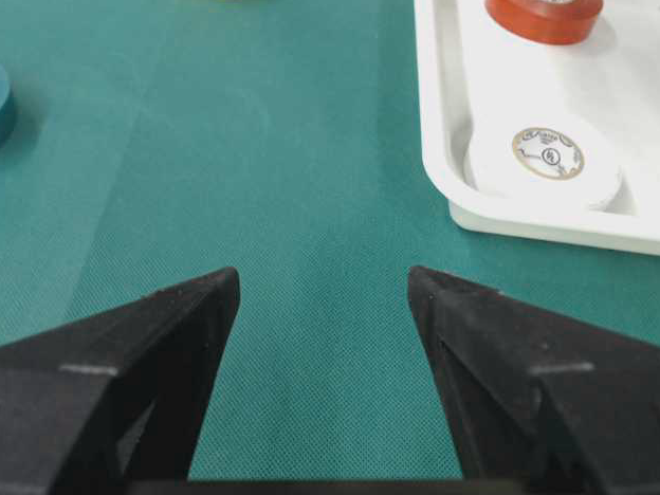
(1) As seen in the photo, which lies farther from the camera: the spot at (520, 151) or the spot at (209, 391)? Answer in a sentence.
Solution: As for the spot at (520, 151) and the spot at (209, 391), the farther away is the spot at (520, 151).
(2) Could you work out the distance between the spot at (296, 220) and the spot at (122, 142)? Answer in a sentence.
Solution: A string stretched from the spot at (296, 220) to the spot at (122, 142) would measure 3.8 in.
(3) how far is the spot at (362, 57) from the spot at (209, 391) in real life
Answer in a sentence.
Solution: The Euclidean distance from the spot at (209, 391) to the spot at (362, 57) measures 12.3 in.
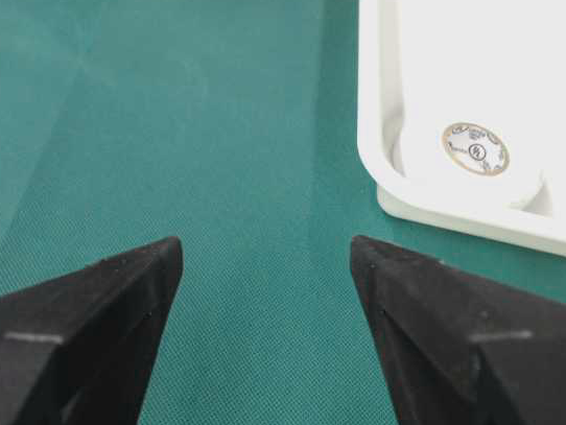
(4) As seen in the photo, which lies farther from the camera: the spot at (502, 372) or the spot at (349, 356)? Answer in a sentence.
Solution: As for the spot at (502, 372) and the spot at (349, 356), the farther away is the spot at (349, 356).
(5) Could you work out the distance between the spot at (270, 8) and the spot at (421, 356)? Answer in a sentence.
Solution: A string stretched from the spot at (270, 8) to the spot at (421, 356) would measure 13.2 in.
(6) how far is the spot at (517, 98) from the spot at (502, 372) in real life
Answer in a sentence.
Solution: The Euclidean distance from the spot at (502, 372) to the spot at (517, 98) measures 14.8 in.
